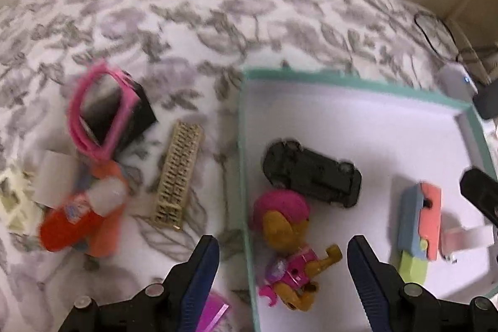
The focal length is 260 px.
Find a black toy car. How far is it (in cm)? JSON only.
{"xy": [297, 169], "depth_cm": 18.0}
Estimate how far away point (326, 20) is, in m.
0.291
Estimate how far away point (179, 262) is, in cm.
16.6
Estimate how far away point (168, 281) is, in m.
0.076
